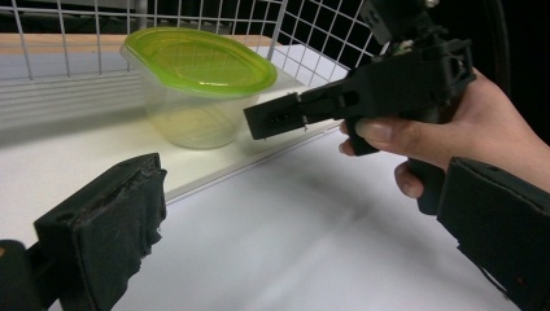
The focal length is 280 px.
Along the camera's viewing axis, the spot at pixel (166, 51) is 211 mm out.
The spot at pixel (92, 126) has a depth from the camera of 206 mm.
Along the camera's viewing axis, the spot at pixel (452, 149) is 156 mm out.
